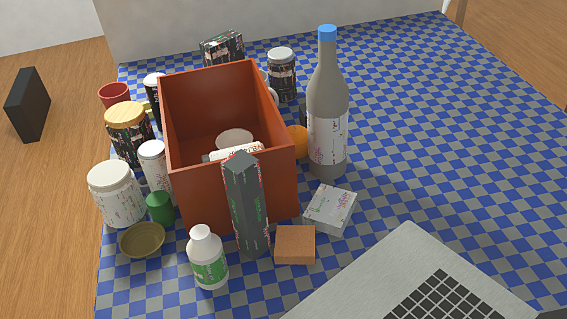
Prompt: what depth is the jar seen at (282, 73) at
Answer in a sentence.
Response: It's about 103.6 cm away.

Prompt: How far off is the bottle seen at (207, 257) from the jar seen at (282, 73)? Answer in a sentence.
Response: That's roughly 51.7 cm.

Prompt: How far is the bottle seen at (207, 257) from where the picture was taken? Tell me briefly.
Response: Looks like 66.6 cm.

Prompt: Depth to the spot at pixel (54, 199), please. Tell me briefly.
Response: Depth: 219.7 cm.

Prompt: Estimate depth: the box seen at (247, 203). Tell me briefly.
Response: Estimated at 66.5 cm.

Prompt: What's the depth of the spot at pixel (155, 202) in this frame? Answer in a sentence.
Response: Its depth is about 79.1 cm.

